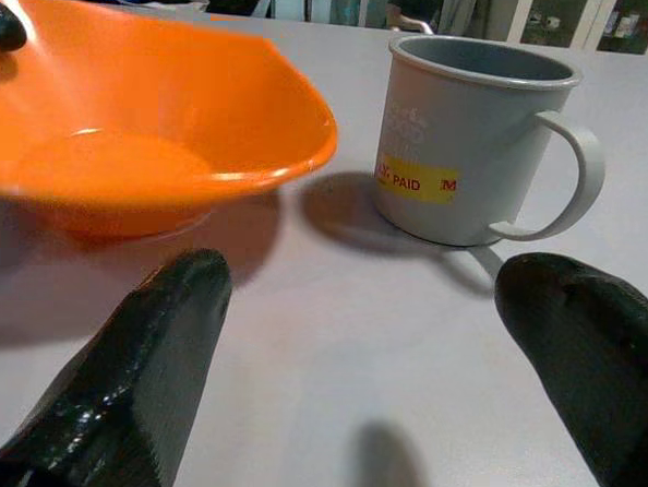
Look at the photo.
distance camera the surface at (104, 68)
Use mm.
247
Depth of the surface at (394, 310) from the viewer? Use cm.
16.8
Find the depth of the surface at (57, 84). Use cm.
23.5
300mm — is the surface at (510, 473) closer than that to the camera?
Yes.
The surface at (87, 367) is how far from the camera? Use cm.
6.1
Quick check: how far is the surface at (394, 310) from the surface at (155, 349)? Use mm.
116
